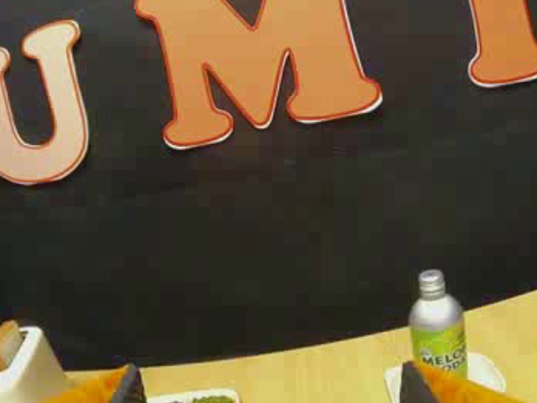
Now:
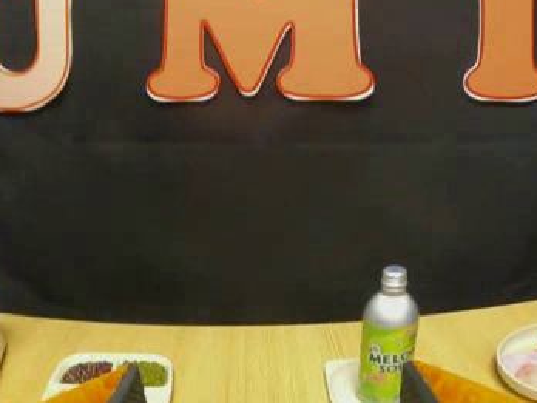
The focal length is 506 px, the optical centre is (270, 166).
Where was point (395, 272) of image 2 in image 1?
[431, 276]
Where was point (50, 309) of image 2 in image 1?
[117, 361]
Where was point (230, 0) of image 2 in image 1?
[225, 39]
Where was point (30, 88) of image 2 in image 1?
[55, 158]
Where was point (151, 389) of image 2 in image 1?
out of view
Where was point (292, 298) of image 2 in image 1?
[350, 313]
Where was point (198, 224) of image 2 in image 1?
[244, 257]
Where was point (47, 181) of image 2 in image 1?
[92, 238]
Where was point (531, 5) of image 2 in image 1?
out of view
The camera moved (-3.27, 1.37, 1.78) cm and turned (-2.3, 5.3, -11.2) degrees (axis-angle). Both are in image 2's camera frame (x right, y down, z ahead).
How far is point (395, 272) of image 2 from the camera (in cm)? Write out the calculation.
In image 1: (431, 276)
Lens distortion: too large to triangulate
Depth ≈ 48.7 cm
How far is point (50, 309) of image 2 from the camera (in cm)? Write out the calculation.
In image 1: (117, 361)
Lens distortion: too large to triangulate
Depth ≈ 85.0 cm
